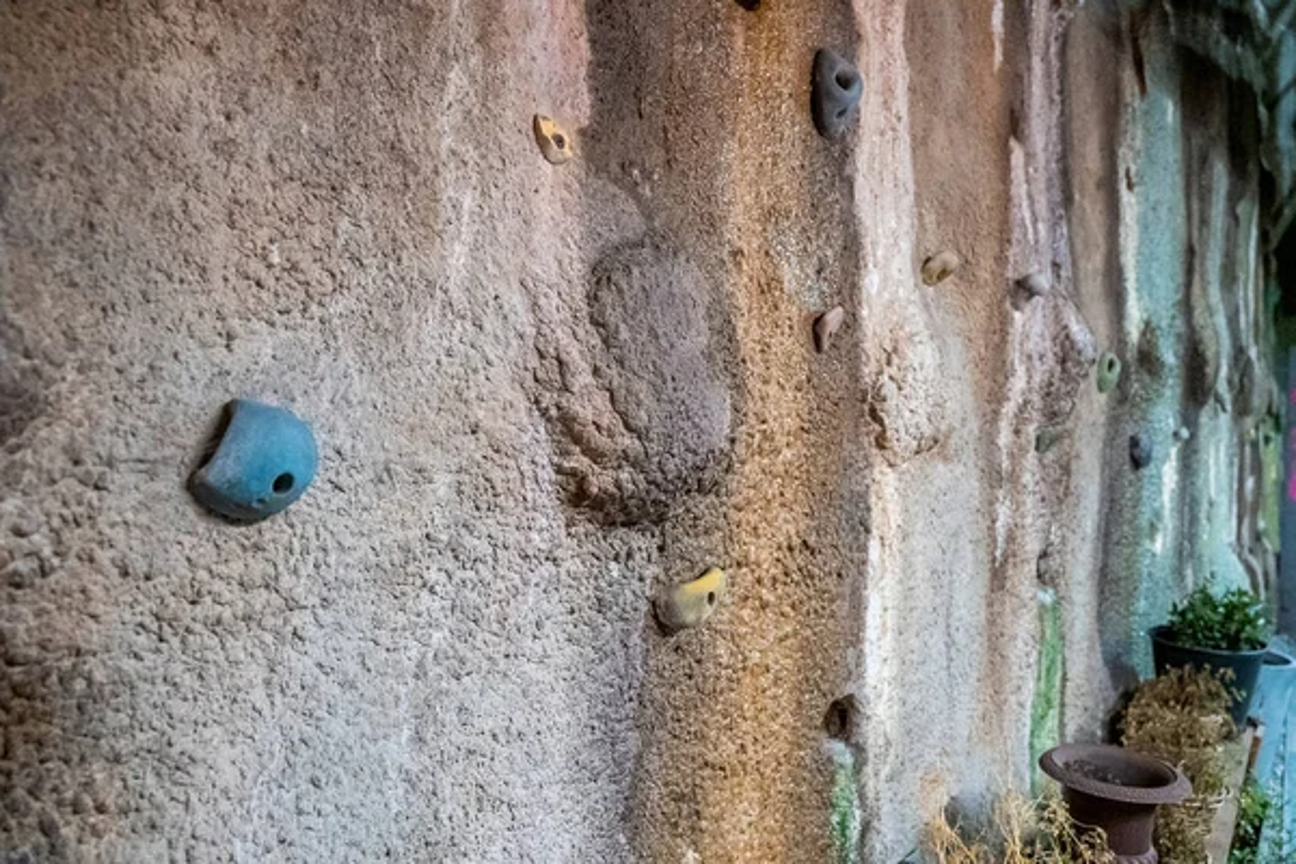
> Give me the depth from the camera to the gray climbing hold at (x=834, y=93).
About 229.6 cm.
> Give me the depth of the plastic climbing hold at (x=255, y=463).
About 169.5 cm.
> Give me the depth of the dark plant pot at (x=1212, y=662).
About 351.0 cm.
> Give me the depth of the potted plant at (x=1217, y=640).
About 357.0 cm.
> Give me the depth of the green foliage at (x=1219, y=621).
About 358.0 cm.
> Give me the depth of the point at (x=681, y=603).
About 210.4 cm.
